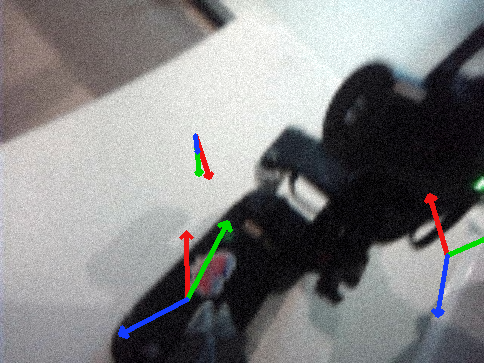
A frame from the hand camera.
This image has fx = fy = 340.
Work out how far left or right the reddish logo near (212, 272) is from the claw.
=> About 2.4 cm left, I think.
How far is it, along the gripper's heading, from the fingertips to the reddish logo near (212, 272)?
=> That'd be 16.5 cm.
